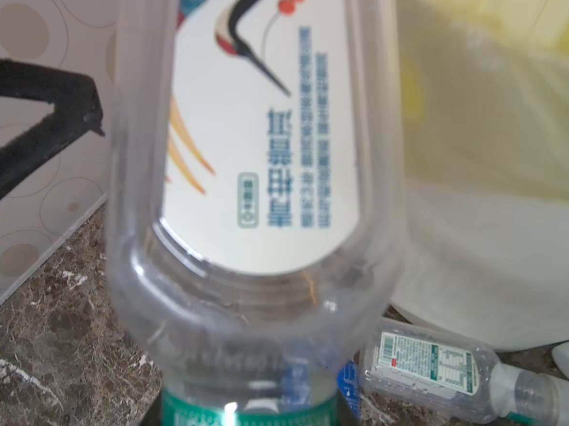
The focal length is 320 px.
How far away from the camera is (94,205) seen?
0.533 meters

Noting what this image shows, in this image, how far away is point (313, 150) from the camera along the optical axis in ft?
0.204

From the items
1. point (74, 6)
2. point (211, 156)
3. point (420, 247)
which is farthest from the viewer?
point (74, 6)

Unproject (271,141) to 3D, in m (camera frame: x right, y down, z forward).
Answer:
(-0.003, -0.012, 0.061)

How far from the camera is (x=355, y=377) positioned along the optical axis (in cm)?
29.1

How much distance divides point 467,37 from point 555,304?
0.157 m

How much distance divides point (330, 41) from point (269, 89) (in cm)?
1.6

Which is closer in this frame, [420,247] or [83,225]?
[420,247]

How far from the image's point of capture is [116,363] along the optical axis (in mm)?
362

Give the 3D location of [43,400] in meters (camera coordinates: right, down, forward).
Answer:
(-0.287, 0.209, 0.350)

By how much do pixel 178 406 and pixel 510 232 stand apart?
0.524 feet

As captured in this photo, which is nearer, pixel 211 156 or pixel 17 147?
pixel 211 156

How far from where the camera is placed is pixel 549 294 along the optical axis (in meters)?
0.186

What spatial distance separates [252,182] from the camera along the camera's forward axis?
0.059 metres

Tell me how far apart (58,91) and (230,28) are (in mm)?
80

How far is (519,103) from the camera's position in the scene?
0.358 ft

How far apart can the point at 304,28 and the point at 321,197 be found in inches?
1.28

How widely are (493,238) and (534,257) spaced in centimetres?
1.8

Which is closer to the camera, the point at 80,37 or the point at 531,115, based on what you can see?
the point at 531,115

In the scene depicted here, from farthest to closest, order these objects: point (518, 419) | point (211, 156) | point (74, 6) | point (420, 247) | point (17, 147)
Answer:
1. point (74, 6)
2. point (518, 419)
3. point (420, 247)
4. point (17, 147)
5. point (211, 156)

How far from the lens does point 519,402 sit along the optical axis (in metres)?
0.276

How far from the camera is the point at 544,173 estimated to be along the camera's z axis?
0.387 ft

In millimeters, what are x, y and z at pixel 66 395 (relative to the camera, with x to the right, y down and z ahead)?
(-257, 202, 350)
